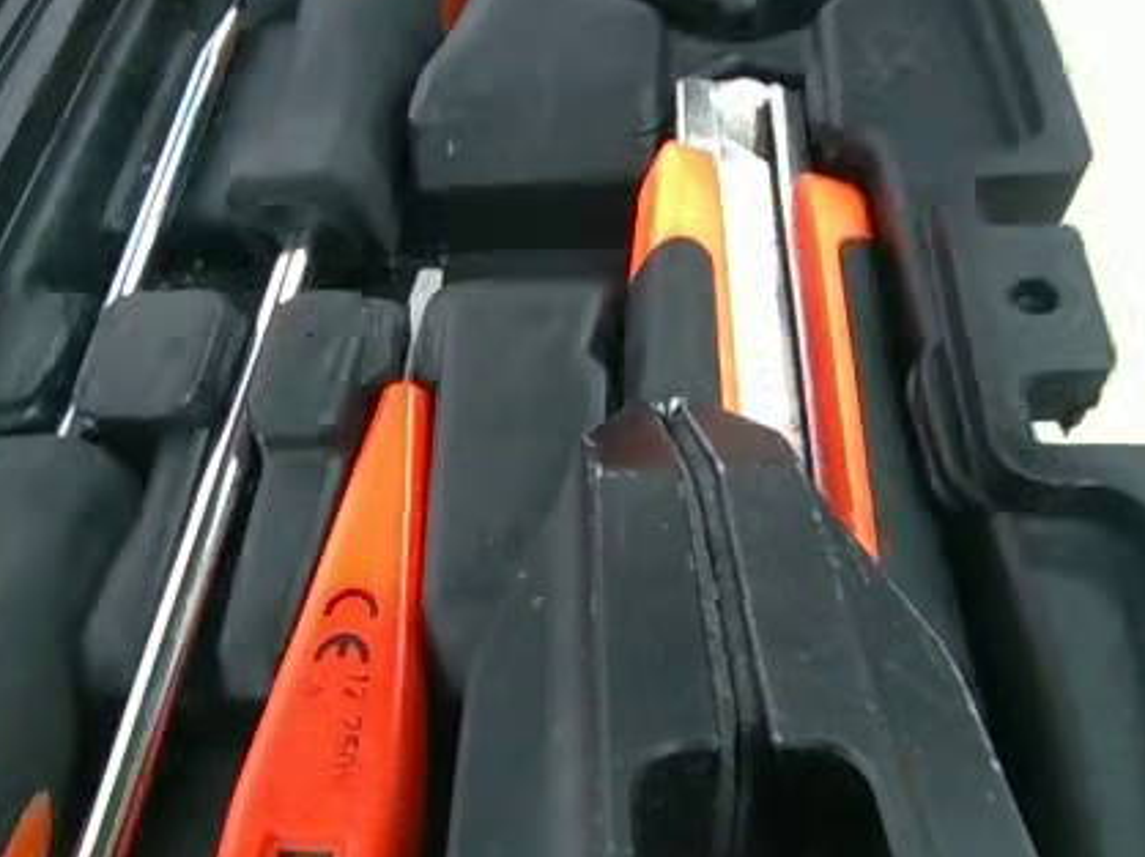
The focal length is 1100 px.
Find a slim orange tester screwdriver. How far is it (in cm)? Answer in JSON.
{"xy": [341, 710], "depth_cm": 10.2}
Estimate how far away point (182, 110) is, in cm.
16.6
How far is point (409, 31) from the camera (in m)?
0.161
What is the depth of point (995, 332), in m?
0.112
